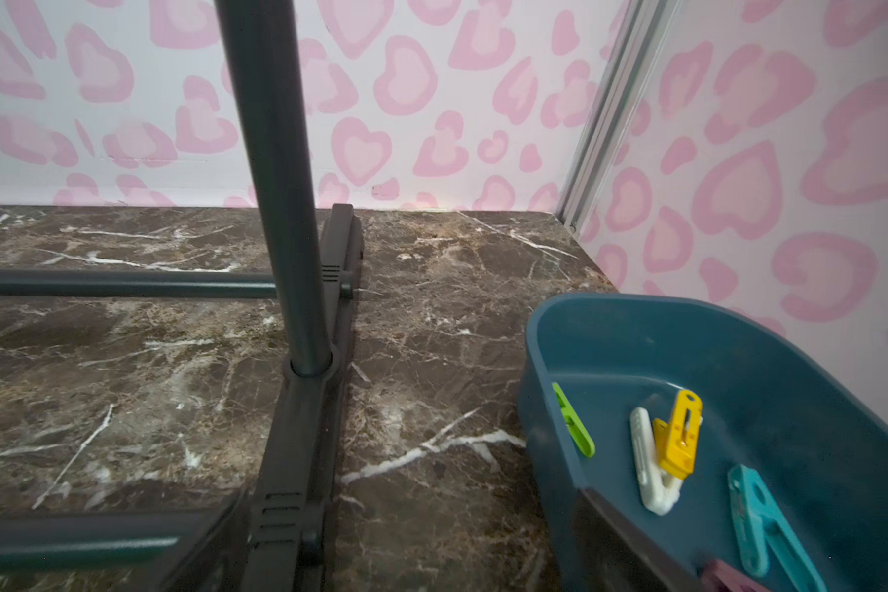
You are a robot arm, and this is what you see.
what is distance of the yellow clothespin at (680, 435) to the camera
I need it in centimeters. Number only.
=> 18.6
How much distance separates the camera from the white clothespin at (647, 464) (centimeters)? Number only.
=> 19.0
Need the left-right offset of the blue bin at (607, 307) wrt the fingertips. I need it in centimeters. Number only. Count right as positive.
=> 12.7
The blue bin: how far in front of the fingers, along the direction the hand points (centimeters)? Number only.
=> 12.9
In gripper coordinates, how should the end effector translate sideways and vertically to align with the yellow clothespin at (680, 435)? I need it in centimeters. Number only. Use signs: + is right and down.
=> [15.0, 6.0]
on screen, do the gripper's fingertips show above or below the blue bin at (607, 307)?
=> below
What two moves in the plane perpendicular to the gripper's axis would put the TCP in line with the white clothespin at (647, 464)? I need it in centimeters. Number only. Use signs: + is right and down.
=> [13.4, 7.7]
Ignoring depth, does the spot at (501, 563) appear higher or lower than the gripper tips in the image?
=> lower
